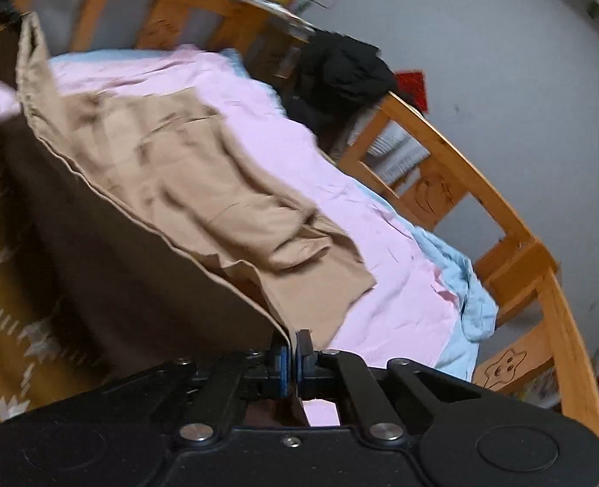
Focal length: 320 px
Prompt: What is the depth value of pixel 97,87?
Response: 464 millimetres

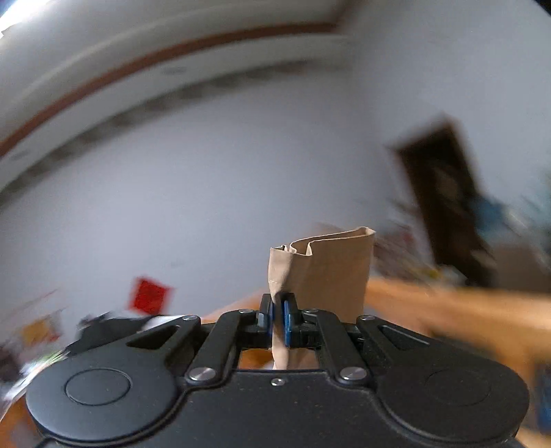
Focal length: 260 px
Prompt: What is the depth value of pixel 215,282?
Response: 2239 millimetres

